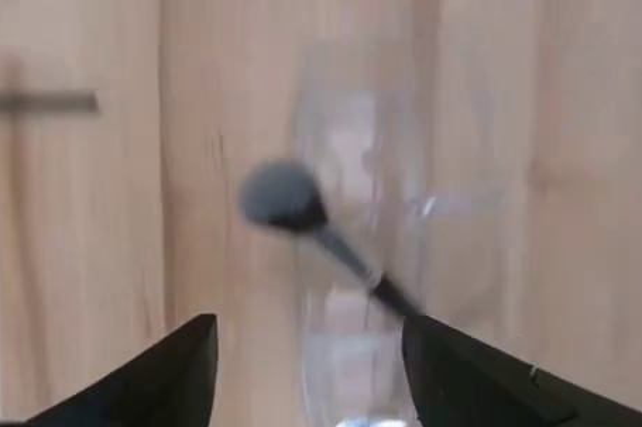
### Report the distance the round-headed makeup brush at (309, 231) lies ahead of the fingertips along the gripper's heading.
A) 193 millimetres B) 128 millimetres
B

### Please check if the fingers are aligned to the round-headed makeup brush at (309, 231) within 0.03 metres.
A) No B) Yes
B

